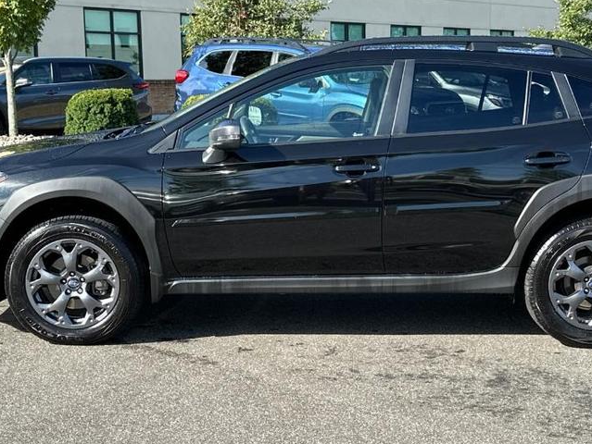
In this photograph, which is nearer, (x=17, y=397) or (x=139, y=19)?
(x=17, y=397)

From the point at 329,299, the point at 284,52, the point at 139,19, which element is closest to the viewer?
the point at 329,299

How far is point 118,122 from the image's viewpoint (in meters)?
14.8

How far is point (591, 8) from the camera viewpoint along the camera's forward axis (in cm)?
2974

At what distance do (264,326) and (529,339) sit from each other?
1616 mm

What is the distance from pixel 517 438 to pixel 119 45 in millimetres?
24675

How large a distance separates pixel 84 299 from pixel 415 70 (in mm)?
2317

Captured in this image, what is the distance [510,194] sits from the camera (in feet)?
16.7

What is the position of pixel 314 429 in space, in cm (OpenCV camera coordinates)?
(8, 92, 405)

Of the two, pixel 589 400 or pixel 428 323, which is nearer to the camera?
pixel 589 400

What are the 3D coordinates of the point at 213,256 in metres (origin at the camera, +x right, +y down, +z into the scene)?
(-0.47, 0.20, 5.16)

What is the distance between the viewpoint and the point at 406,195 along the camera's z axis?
5.07 m

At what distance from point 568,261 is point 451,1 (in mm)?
33476

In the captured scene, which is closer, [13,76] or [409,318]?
[409,318]

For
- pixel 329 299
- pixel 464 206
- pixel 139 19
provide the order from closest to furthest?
pixel 464 206
pixel 329 299
pixel 139 19

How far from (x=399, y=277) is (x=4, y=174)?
2334 mm

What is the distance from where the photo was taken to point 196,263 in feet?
17.0

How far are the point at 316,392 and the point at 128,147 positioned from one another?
180cm

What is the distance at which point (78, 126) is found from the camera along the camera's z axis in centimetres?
1474

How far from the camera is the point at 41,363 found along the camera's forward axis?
5.01 metres

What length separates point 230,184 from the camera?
201 inches

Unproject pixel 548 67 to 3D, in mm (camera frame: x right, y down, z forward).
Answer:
(1491, -909, 5310)

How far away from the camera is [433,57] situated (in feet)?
17.5
